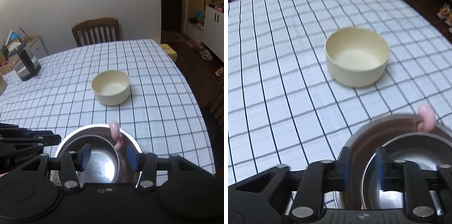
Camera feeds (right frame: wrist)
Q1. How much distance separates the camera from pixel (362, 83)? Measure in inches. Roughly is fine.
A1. approximately 14 in

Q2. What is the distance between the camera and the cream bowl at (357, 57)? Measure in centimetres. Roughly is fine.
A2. approximately 40 cm

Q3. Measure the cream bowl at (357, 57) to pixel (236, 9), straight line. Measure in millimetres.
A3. approximately 404 mm

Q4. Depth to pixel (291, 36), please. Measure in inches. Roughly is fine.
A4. approximately 17 in

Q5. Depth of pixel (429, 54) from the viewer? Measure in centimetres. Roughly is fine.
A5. approximately 41 cm

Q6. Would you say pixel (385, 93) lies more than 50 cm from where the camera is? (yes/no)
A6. no

